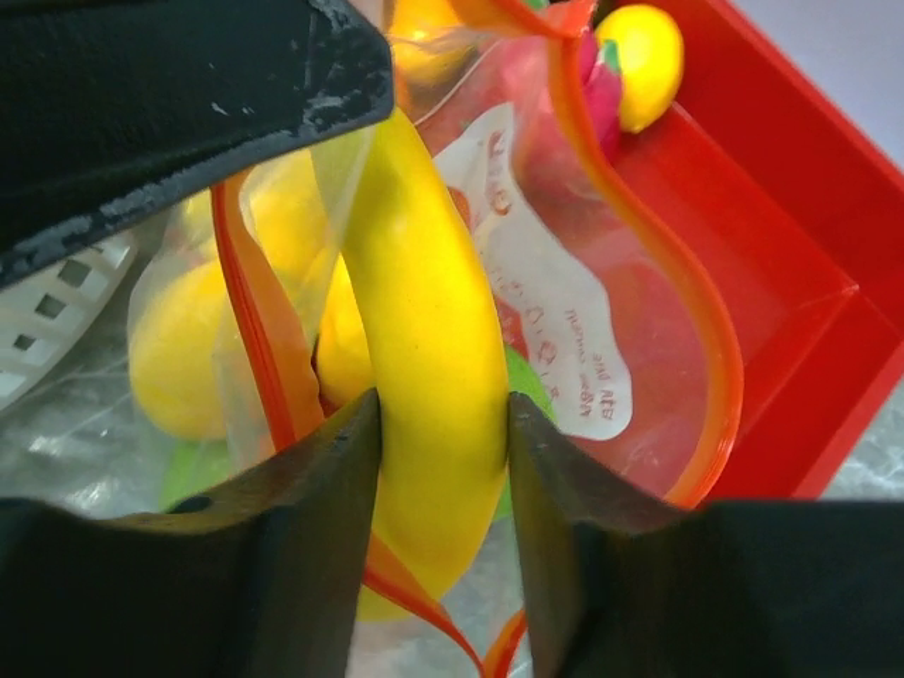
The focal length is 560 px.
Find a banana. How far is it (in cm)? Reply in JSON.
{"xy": [415, 271], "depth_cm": 12.4}
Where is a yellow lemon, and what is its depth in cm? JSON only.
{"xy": [647, 38], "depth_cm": 36.8}
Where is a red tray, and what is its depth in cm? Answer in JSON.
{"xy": [783, 198], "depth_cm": 42.1}
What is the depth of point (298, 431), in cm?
13.5
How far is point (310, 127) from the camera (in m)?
0.083
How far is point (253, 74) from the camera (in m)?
0.075
